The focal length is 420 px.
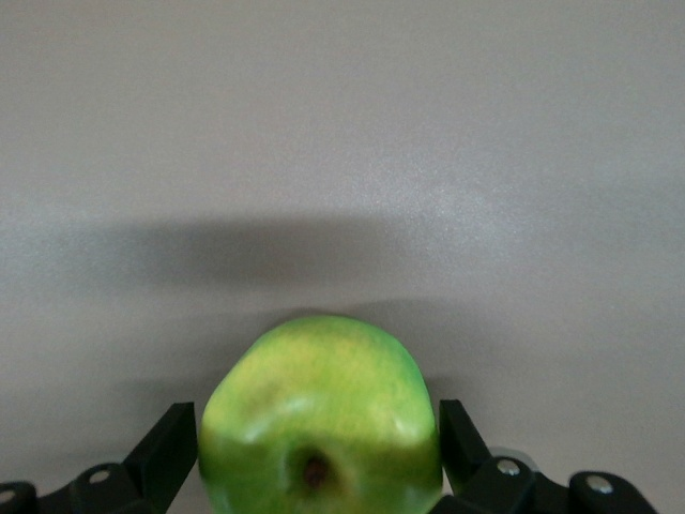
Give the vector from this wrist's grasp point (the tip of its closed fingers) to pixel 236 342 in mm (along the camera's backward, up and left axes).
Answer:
(-18, 23, 37)

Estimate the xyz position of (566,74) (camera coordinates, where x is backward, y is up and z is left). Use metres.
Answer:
(-0.175, 0.079, -0.095)

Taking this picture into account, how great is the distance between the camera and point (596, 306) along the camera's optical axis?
181mm

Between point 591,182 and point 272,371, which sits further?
point 591,182

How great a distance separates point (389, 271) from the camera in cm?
18.0

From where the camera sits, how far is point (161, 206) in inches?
7.04

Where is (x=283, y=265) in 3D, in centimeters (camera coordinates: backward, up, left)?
(-18.0, -0.3, 2.7)

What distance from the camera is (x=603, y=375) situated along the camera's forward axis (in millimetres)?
183

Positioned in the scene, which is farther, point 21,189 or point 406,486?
point 21,189

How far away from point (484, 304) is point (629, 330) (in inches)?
2.60

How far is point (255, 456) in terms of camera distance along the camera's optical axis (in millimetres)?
119

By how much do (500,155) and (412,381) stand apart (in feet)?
0.343

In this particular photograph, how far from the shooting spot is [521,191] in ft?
0.584

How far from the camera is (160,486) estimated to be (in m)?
0.120

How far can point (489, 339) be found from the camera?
0.182 m

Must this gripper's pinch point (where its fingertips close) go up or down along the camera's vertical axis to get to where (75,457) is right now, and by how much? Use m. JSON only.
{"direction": "down", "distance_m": 0.030}

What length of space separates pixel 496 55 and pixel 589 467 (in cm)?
18.7

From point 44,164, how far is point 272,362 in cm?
13.9

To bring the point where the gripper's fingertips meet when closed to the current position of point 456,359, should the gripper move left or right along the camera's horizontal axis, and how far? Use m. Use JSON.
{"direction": "right", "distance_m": 0.060}

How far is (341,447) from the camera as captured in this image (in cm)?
11.8

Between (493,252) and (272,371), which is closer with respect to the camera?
(272,371)

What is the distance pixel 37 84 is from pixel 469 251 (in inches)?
7.84

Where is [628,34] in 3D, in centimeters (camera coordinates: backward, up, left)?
(-17.4, 9.5, -12.0)

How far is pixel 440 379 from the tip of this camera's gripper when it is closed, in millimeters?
57
